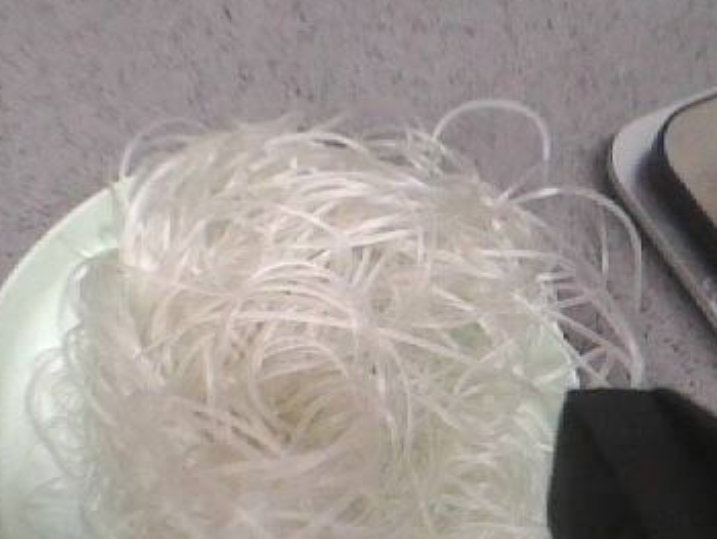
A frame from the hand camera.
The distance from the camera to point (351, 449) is 9.9 inches.
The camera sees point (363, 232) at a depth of 10.2 inches.
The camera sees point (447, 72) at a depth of 15.0 inches.
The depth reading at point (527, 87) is 15.0 inches.
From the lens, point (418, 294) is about 10.3 inches away.
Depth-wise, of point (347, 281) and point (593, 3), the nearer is point (347, 281).
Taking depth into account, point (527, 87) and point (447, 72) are 1.2 inches apart.
